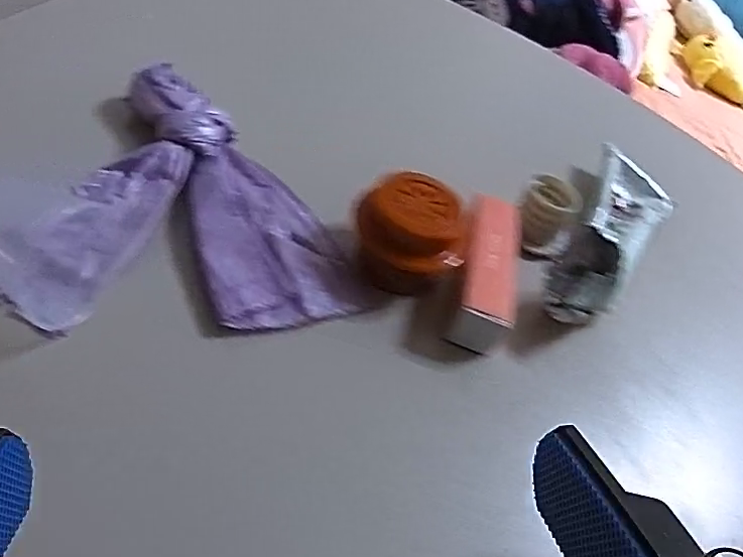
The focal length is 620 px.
The horizontal direction the knotted purple plastic bag at (273, 269) must move in the image to reach the pink box at (486, 310) is right.
Compared with the knotted purple plastic bag at (273, 269), the small round container at (408, 220) sits to the right in the photo.
Toward the small round container at (408, 220), the pink box at (486, 310) must move in the image in this vertical direction: up.
